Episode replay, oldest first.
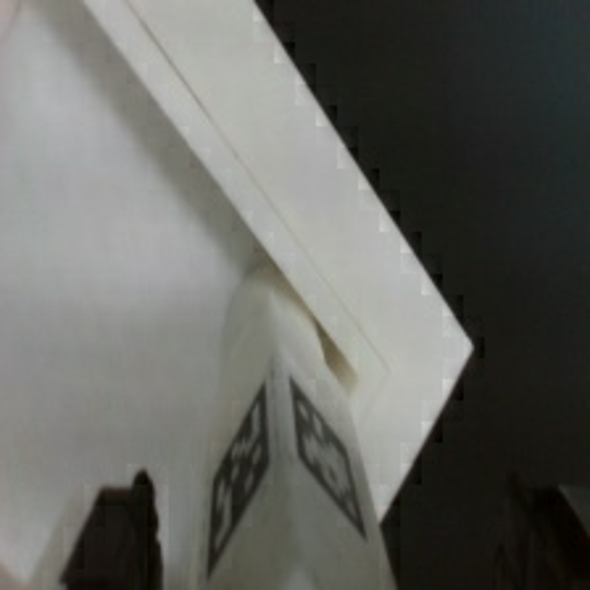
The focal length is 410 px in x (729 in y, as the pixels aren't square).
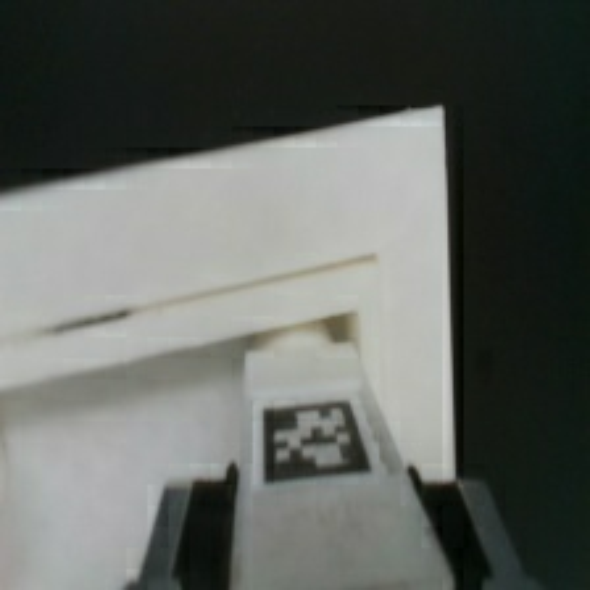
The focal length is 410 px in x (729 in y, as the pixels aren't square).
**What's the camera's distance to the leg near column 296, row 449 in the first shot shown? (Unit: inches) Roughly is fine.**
Depth: 3 inches.

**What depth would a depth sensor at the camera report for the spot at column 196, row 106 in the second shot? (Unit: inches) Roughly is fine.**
Depth: 5 inches.

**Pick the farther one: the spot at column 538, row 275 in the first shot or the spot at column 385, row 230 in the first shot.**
Looks like the spot at column 538, row 275 in the first shot.

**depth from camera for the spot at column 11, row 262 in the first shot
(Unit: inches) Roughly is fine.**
5 inches, roughly.

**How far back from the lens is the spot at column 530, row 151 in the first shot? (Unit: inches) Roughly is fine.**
About 6 inches from the camera.

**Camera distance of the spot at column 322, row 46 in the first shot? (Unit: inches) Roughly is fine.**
I'd say 5 inches.

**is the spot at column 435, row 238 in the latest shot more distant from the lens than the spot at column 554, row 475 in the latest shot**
No.

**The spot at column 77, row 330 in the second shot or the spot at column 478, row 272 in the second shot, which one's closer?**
The spot at column 77, row 330 in the second shot is closest.

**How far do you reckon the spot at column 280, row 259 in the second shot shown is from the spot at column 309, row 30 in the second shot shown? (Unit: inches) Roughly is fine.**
Close to 2 inches.

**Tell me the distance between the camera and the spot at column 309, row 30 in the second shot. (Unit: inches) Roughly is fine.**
The spot at column 309, row 30 in the second shot sits about 5 inches away.

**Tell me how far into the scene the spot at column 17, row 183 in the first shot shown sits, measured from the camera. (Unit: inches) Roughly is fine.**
Approximately 5 inches.

